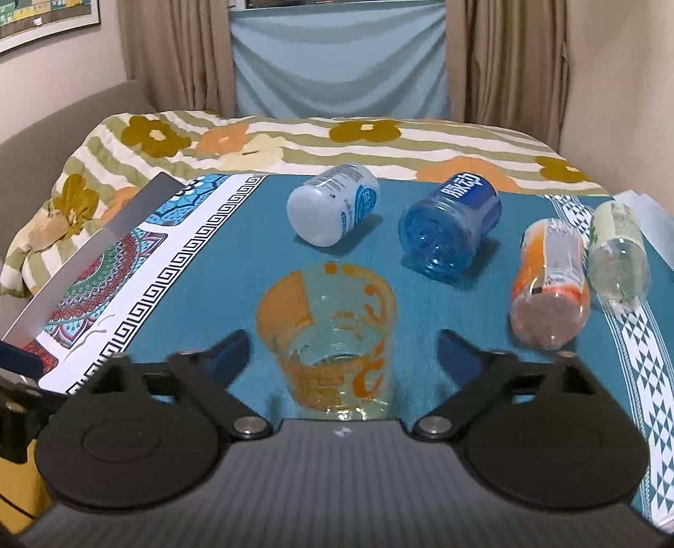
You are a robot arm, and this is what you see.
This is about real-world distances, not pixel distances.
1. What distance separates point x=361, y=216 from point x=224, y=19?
153.4 cm
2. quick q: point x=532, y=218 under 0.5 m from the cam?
yes
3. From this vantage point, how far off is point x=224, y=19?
113.1 cm
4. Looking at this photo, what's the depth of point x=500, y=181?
75.4 cm
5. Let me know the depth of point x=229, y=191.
40.1 cm
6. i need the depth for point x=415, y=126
104.7 cm
